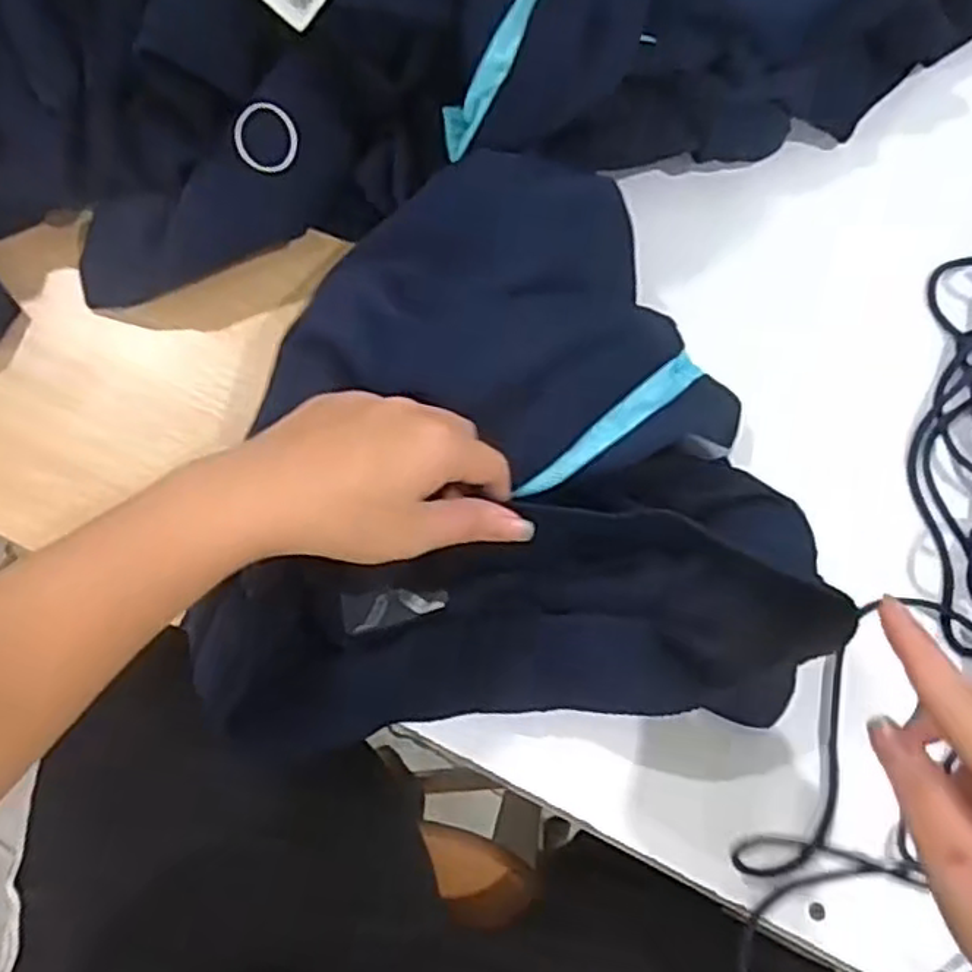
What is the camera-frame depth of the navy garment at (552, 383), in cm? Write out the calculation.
Edges: (187, 615), (854, 611)
Physical span across the line of sight ≈ 34.1 cm
Apparent span = sqrt((854 - 187)^2 + (615 - 611)^2) = 667 px
Focal length ≈ 830 px
Depth = focal length * physical span / apparent span = 830 * 34.1 / 667 = 42.4 cm
